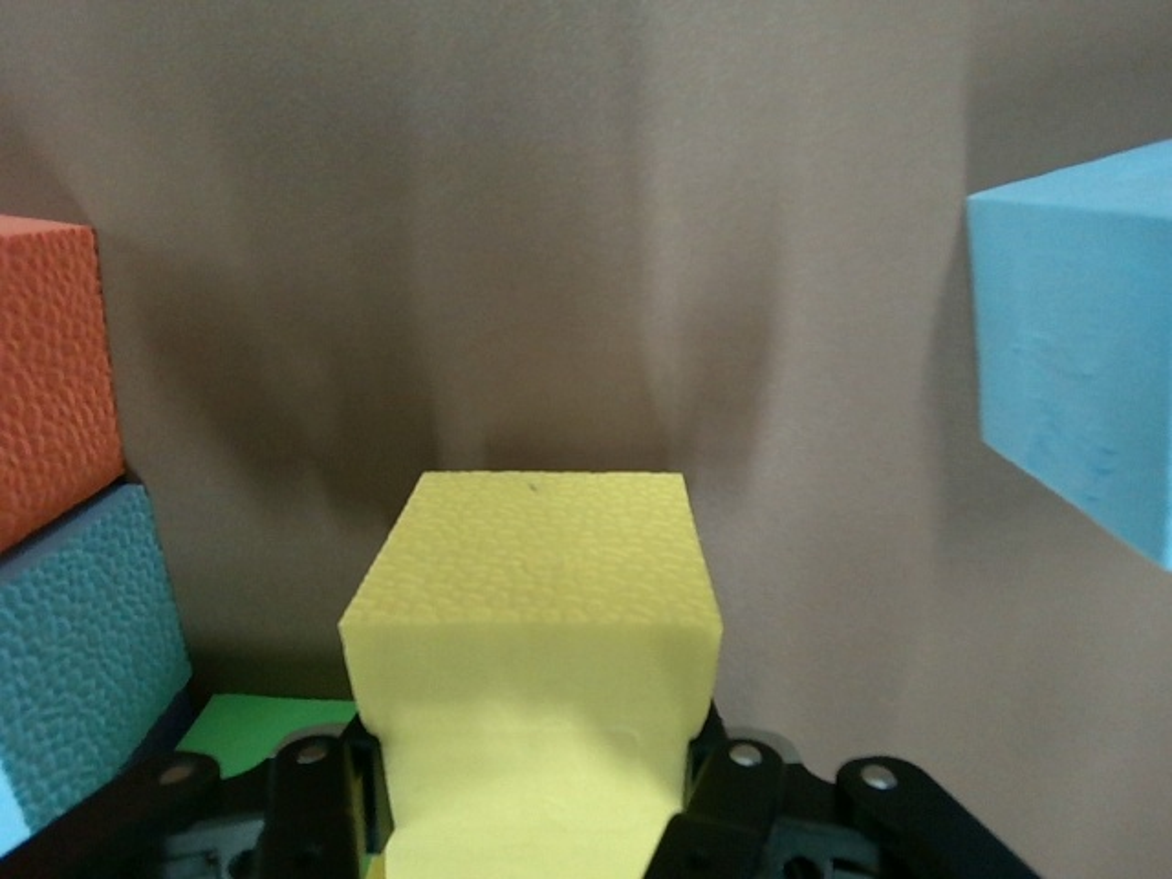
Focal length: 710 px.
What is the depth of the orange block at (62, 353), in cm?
15.4
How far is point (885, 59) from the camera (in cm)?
14.3
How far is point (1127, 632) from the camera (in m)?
0.19
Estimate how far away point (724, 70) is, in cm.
14.3
